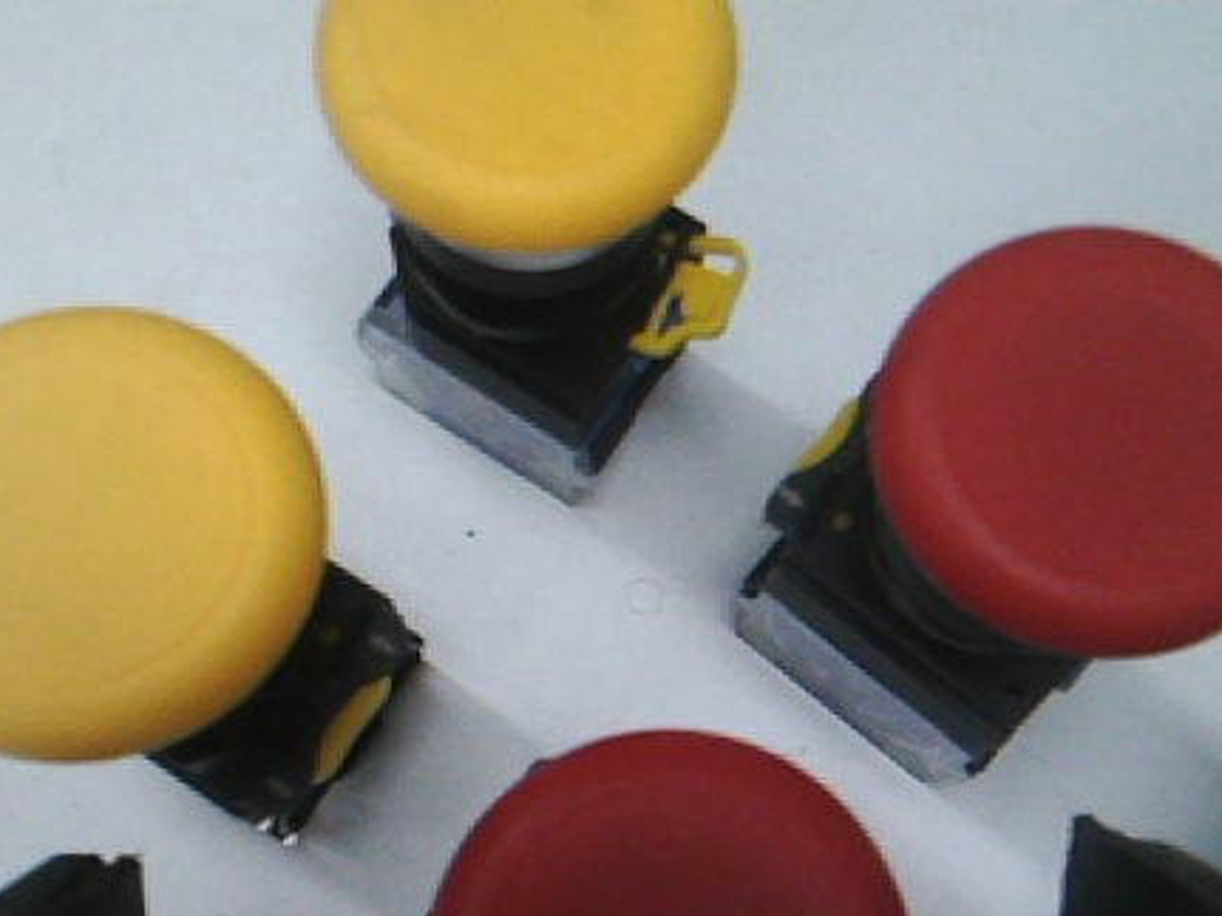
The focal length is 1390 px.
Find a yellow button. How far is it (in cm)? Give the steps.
Pixel: (83, 537)
Opposite edges: (85, 310), (85, 758)
Size in the image = 758 - 310 = 448 px
Physical size ≈ 3.7 cm
Depth = focal length · physical size / size in the image = 1390 · 3.7 / 448 = 11.5 cm
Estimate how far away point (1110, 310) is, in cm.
11.9
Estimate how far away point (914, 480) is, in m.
0.12
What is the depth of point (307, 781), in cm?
14.7
